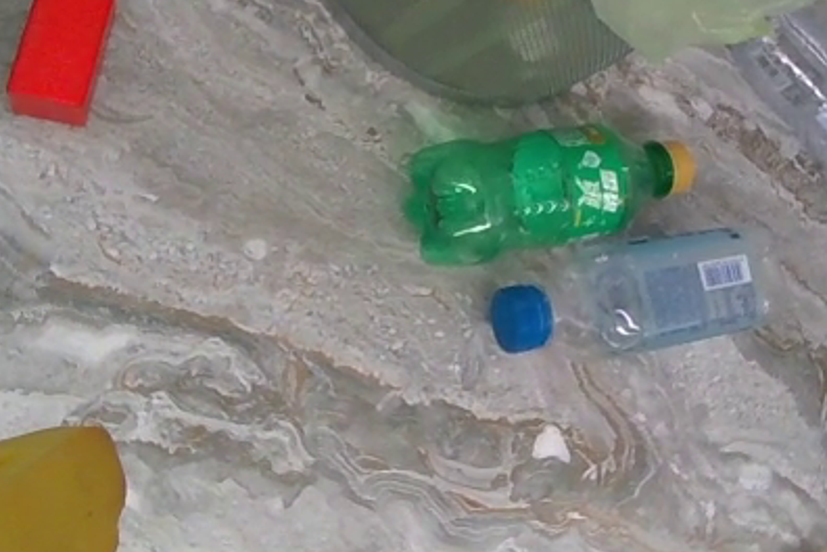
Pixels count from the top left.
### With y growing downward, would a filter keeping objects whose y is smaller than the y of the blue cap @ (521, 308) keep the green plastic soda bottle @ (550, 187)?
yes

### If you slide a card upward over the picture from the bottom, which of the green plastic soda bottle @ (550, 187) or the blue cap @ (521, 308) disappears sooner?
the blue cap

